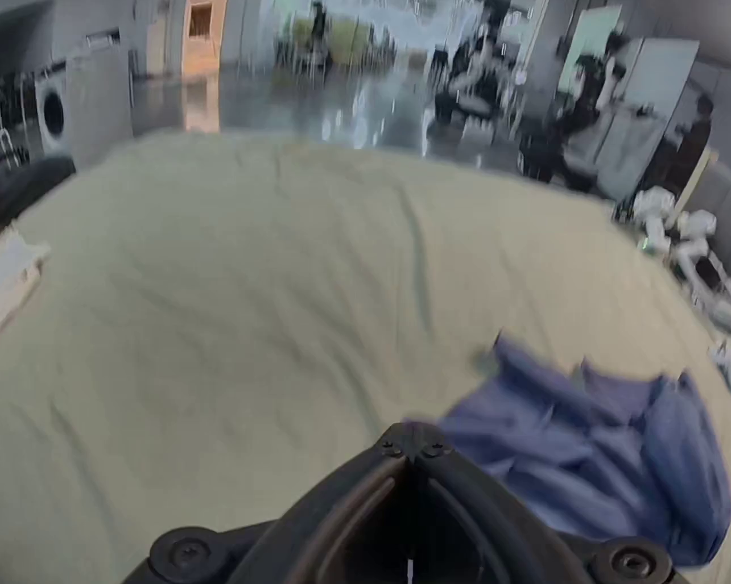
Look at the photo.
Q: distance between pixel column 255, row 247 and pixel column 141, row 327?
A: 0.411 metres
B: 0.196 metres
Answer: B
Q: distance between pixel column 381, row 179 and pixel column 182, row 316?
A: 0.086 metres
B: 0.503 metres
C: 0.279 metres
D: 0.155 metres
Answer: B
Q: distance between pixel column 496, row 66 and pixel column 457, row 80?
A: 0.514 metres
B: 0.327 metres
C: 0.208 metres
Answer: A
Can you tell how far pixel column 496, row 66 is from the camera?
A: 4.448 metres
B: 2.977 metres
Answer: B
